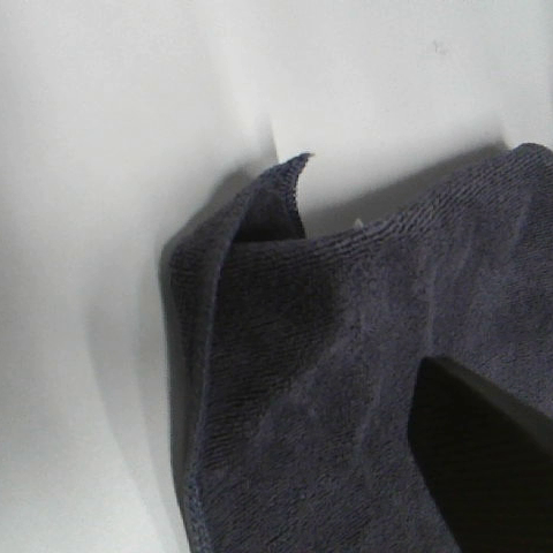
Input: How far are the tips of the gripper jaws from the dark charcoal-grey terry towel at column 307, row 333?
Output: The straight-line distance between the gripper tips and the dark charcoal-grey terry towel at column 307, row 333 is 50mm.
